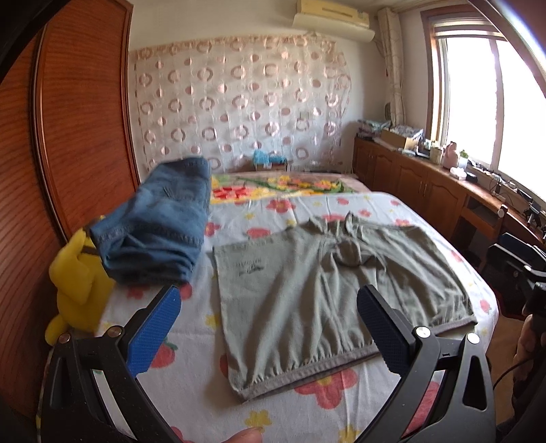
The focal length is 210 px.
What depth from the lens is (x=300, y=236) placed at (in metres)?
0.366

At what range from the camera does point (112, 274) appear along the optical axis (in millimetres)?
236

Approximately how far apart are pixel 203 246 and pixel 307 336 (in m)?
0.228

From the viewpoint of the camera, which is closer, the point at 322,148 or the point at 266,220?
the point at 266,220

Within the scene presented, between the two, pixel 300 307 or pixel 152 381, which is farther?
pixel 300 307

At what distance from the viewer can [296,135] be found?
191.1 cm

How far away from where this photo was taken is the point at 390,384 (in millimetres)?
150

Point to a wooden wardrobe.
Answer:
(68, 136)

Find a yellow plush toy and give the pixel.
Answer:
(78,279)

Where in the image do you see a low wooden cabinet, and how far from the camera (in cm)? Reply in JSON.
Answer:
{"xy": [426, 184], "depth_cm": 116.4}

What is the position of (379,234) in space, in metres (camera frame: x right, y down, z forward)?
(0.218, 0.009, 0.372)

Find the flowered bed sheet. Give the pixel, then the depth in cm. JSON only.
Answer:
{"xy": [191, 402], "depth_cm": 14.4}

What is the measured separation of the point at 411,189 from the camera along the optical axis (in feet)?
4.361

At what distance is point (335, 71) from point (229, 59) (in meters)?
1.028

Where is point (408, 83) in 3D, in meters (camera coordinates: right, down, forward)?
(1.365, -1.413, 1.334)

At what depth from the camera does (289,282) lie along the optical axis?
0.278 metres

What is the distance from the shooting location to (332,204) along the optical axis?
476 millimetres

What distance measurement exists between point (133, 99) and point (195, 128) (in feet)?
2.451

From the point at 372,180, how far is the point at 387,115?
2.567 feet

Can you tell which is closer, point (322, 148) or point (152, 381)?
point (152, 381)

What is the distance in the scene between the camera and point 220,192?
1.184 m
